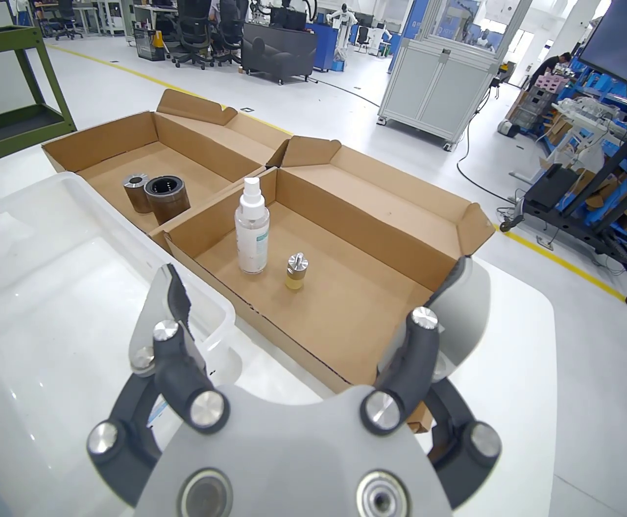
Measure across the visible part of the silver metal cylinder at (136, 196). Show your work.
Physical size ≈ 6.0 cm
Endpoints: (135, 173), (138, 212)
Size in pixels = √((138 - 135)² + (212 - 173)²) = 39 px
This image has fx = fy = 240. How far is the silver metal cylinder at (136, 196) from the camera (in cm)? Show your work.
Depth = focal length × physical size / size in pixels = 240 × 6.0 / 39 = 36.9 cm
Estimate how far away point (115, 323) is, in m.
0.262
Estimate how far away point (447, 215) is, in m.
0.462
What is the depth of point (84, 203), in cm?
29.6
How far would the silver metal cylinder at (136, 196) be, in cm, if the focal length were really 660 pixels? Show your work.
Depth = focal length × physical size / size in pixels = 660 × 6.0 / 39 = 101.5 cm
